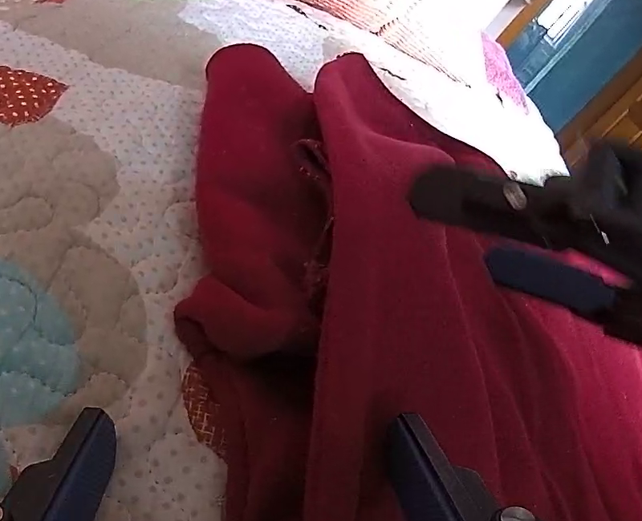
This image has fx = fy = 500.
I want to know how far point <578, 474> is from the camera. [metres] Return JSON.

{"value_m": 0.185}

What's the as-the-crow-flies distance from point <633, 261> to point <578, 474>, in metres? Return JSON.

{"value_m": 0.135}

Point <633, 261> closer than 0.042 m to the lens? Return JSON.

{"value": false}

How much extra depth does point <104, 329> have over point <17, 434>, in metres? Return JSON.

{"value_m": 0.032}

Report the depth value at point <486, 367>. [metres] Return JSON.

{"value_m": 0.171}

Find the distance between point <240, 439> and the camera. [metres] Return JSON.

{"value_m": 0.124}

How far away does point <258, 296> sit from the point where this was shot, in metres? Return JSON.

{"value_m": 0.135}

